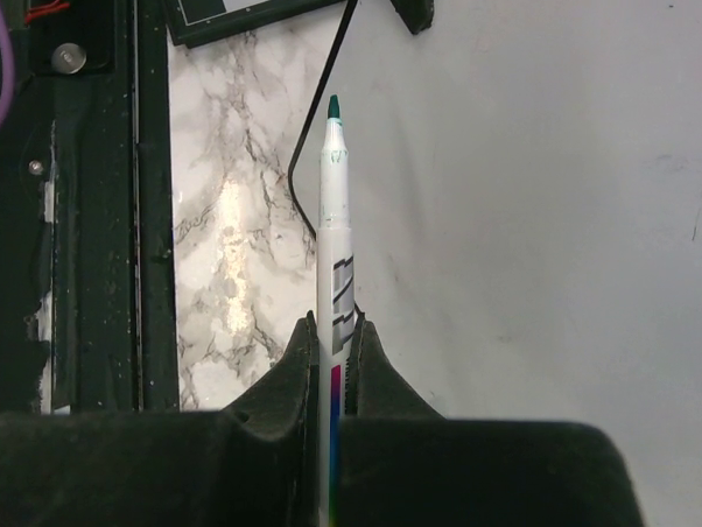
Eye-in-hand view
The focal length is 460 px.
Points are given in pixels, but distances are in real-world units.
Input: Could you work out the distance between the spot at (112, 362) and the spot at (329, 216)? Reply in plain English.
Output: approx 12.3 inches
Input: How far does the spot at (427, 170) lie from the point of view of this shot? Reply in plain English.
Output: Estimated at 8.9 inches.
Input: Estimate how far from the lens the spot at (167, 300) is. Reply in plain English.
Output: The depth is 14.6 inches.
Input: Work out how far the spot at (99, 227) is from the camera's viewpoint. Reply in plain English.
Output: Estimated at 15.0 inches.
Input: Which is at a greater distance from the camera, the spot at (28, 33) or the spot at (112, 362)? Reply in plain English.
Output: Farther: the spot at (28, 33)
Input: Could you figure out which of the spot at (110, 81) and the spot at (329, 216) is farther away? Reply in plain English.
Output: The spot at (110, 81) is the more distant one.
